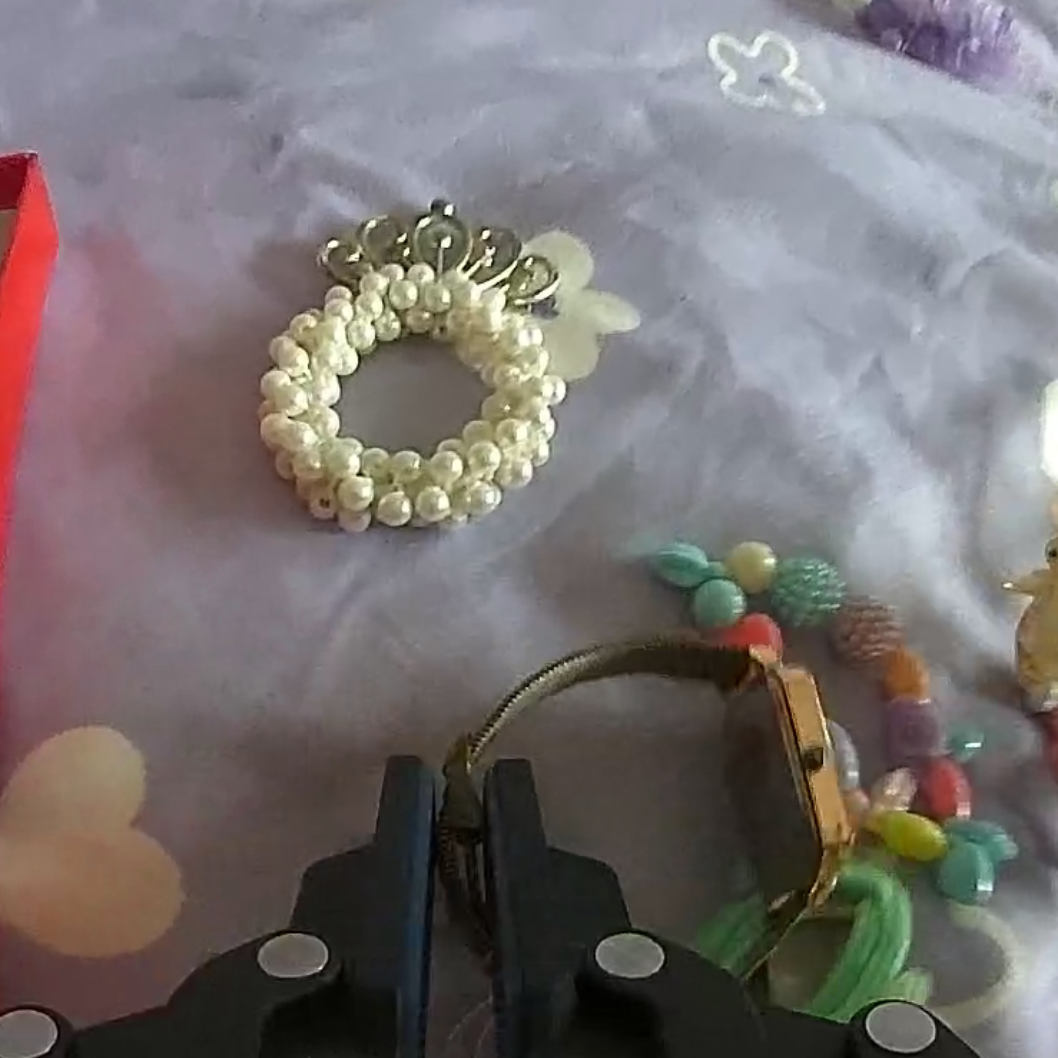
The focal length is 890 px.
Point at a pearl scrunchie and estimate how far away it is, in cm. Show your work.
Pixel: (425, 275)
Edges: (262, 380), (545, 353)
Apparent span = √((545 − 262)² + (380 − 353)²) = 284 px
Physical span ≈ 5.5 cm
Distance = focal length × physical span ÷ apparent span = 890 × 5.5 ÷ 284 = 17.2 cm
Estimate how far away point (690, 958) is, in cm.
7.7
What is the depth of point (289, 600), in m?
0.15
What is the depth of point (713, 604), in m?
0.15
